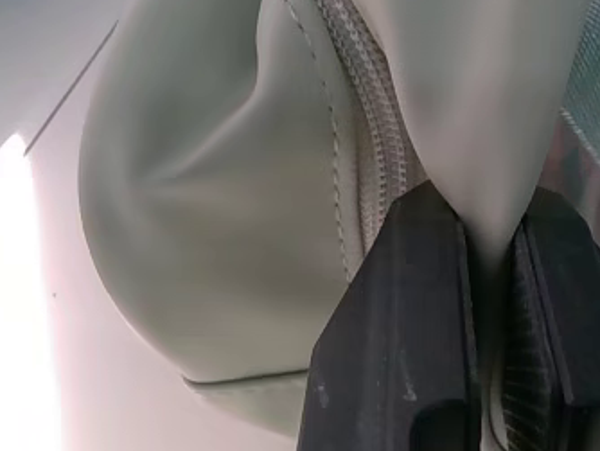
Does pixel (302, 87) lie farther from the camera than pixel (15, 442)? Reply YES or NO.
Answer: NO
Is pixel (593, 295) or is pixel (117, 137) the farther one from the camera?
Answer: pixel (117, 137)
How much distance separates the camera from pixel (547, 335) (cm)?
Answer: 6.5cm
